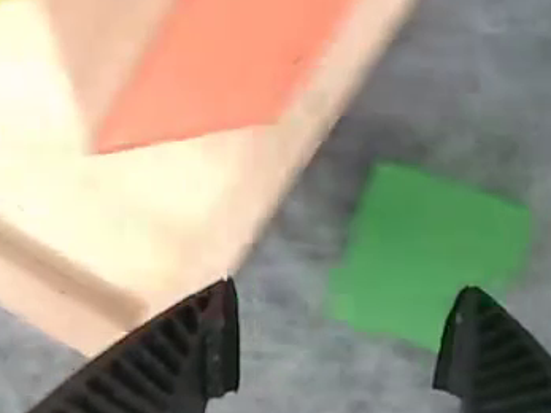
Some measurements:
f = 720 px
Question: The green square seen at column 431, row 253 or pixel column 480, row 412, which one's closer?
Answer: pixel column 480, row 412

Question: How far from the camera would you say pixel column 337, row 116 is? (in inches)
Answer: 6.1 in

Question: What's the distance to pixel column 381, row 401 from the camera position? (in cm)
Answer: 16.8 cm

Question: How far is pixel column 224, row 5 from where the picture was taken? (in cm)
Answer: 13.9 cm

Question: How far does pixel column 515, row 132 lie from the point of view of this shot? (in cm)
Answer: 15.4 cm

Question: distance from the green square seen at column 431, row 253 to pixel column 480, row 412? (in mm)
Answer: 59 mm

